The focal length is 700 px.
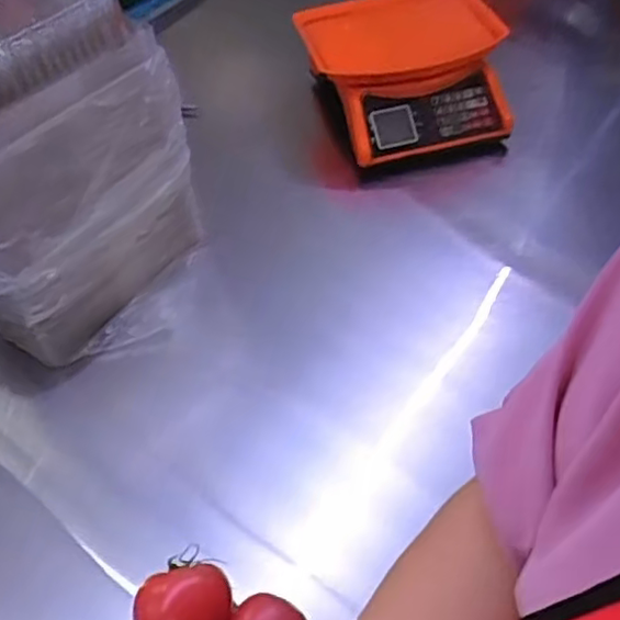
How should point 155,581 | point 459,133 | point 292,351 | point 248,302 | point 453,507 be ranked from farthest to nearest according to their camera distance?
1. point 292,351
2. point 248,302
3. point 459,133
4. point 155,581
5. point 453,507

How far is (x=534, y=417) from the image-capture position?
0.370 m

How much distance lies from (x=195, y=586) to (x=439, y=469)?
1.744 m

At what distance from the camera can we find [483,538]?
0.421m

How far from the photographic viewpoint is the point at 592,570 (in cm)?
27.2

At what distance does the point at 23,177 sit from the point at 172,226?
0.249m

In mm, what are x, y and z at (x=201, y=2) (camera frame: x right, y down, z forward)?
(-277, -783, 1772)

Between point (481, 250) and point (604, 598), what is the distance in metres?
2.047

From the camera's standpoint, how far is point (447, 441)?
2.176m

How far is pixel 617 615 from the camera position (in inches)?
10.18

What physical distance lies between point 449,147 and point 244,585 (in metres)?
1.274

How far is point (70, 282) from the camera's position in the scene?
30.95 inches

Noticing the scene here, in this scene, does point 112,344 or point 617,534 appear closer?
point 617,534

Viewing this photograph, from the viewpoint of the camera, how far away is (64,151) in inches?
28.51

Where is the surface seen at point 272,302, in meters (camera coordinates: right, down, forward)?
(-0.101, -0.021, 1.899)

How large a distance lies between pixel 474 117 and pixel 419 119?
0.083 meters

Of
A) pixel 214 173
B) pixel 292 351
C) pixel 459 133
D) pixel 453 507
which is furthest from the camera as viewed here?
pixel 292 351

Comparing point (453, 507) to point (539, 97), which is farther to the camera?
point (539, 97)

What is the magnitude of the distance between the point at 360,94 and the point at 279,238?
0.710 meters

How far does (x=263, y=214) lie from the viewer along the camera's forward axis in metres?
1.618

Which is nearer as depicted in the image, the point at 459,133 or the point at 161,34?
the point at 459,133

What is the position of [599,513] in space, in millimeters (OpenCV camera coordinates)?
(115, 81, 278)

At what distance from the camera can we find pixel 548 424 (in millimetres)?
357
